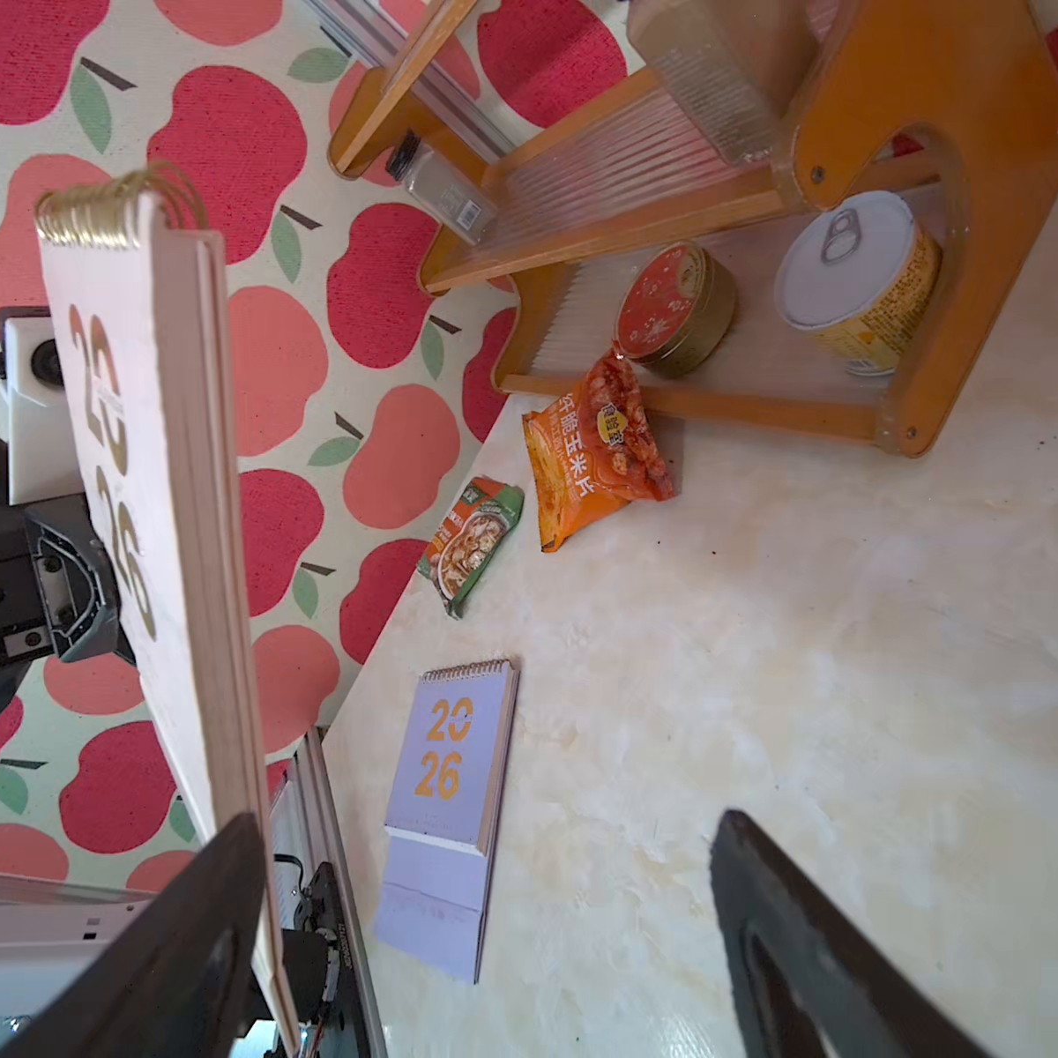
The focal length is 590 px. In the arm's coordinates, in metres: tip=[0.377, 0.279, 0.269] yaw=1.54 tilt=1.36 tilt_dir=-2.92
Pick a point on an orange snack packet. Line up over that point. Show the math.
Orange snack packet: at (597, 460)
Where the gripper would land: (1026, 1012)
Gap right in the picture: about -0.097 m
Gap up in the picture: about 0.326 m
Picture right, in the arm's axes = (cos(yaw), sin(yaw)) = (cos(1.54), sin(1.54)) = (0.031, 1.000)
Picture up, in the arm's axes = (-sin(yaw), cos(yaw)) = (-1.000, 0.031)
Move = gap right * picture right + gap up * picture up = -0.097 * (0.031, 1.000) + 0.326 * (-1.000, 0.031) = (-0.329, -0.087) m
New position = tip + move = (0.377, 0.279) + (-0.329, -0.087) = (0.048, 0.192) m
Length of the move = sqrt((-0.329)^2 + (-0.087)^2) = 0.340 m
Already lined up (within 0.02 m)? 0.340 >= 0.02, so no
